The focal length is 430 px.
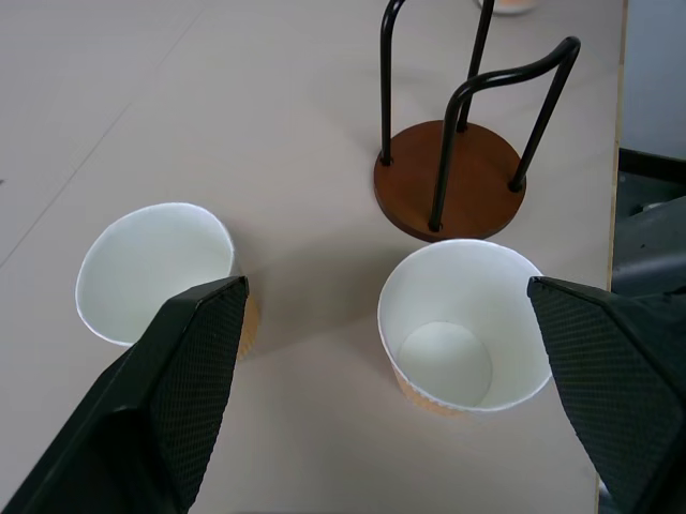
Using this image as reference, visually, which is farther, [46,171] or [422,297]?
[46,171]

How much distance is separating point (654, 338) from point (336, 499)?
0.200 m

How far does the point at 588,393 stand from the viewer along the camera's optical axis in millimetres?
78

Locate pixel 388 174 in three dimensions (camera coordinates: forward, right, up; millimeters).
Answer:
(305, 33, 61)

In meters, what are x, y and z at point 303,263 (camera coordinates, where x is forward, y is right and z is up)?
(0.287, -0.027, -0.004)

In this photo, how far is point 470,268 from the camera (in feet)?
0.661

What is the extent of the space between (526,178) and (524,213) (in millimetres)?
30

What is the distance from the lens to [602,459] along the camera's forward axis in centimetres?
7.4

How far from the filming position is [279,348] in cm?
26.1

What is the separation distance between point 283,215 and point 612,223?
22.4 centimetres

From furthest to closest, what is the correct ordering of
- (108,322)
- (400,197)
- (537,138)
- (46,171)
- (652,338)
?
(46,171), (400,197), (537,138), (108,322), (652,338)

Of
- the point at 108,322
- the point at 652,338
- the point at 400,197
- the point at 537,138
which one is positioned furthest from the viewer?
the point at 400,197

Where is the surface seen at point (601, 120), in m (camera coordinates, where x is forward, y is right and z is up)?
(0.315, 0.195, 0.104)

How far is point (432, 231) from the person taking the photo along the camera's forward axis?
28.0cm

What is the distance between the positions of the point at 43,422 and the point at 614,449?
30.4 centimetres

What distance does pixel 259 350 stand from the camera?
0.860 feet

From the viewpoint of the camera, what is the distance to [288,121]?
1.144ft

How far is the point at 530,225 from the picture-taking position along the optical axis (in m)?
0.283

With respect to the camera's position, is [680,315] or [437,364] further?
[437,364]

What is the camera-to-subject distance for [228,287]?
9.1cm

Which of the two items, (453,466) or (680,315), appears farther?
(453,466)

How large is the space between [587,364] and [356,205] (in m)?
0.238

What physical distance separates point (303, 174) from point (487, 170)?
5.26 inches
